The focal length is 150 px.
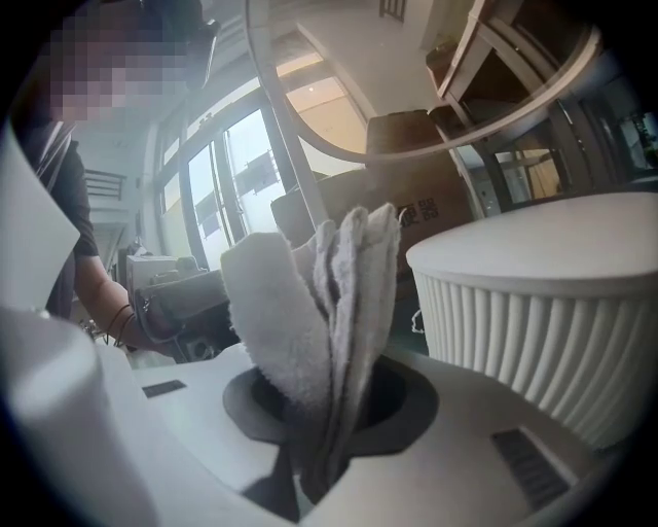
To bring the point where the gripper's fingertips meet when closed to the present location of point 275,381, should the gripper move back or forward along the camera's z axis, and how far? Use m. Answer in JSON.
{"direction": "back", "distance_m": 0.044}

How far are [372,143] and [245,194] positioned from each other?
164.4 cm

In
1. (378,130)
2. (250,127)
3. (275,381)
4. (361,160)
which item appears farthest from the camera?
(250,127)

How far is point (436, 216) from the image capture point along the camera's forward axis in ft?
1.558

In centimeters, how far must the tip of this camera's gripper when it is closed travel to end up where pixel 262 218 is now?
175.3

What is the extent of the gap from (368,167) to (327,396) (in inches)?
23.39

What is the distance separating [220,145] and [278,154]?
988 millimetres

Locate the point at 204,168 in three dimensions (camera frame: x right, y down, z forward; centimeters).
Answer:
(-178.9, -132.8, 161.8)

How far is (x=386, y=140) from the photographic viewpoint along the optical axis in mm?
473

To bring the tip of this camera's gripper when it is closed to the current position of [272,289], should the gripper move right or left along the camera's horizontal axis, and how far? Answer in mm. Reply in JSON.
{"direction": "left", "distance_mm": 19}

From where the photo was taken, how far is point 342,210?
0.508 m

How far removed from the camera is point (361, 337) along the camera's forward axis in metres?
0.069

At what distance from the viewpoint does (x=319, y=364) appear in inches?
2.56

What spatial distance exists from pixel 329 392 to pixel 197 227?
2504 mm

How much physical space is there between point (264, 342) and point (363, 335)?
0.151 feet

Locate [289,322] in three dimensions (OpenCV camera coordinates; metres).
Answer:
(-0.019, 0.026, 0.065)

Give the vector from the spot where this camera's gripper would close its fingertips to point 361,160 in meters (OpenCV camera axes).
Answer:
(0.080, -0.308, 0.235)

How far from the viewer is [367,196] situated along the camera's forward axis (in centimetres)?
49.5

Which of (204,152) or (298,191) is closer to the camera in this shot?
(298,191)

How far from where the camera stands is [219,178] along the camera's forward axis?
62.67 inches

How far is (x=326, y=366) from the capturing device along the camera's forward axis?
0.216 feet

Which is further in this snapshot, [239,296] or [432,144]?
[432,144]

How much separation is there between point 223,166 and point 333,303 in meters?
2.399

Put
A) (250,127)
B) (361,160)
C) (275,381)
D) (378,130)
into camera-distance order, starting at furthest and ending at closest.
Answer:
1. (250,127)
2. (378,130)
3. (361,160)
4. (275,381)

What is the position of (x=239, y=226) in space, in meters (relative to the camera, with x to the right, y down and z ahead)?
(-1.065, -0.414, 1.613)

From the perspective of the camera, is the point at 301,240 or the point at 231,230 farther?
the point at 231,230

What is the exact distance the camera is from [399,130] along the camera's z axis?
1.519 ft
